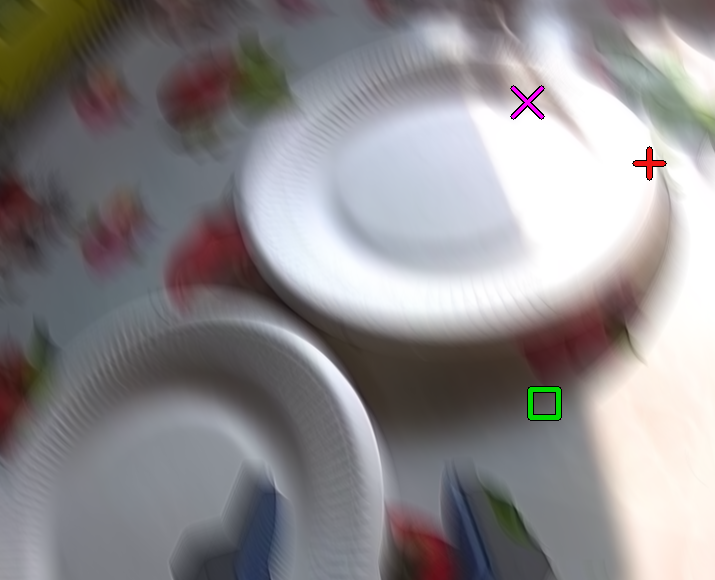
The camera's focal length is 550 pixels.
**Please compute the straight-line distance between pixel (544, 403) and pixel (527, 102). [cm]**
15.0 centimeters

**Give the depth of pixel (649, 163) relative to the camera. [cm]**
19.7 centimeters

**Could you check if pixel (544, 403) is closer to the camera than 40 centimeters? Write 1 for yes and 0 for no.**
1

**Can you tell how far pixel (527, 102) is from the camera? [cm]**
24.6 centimeters

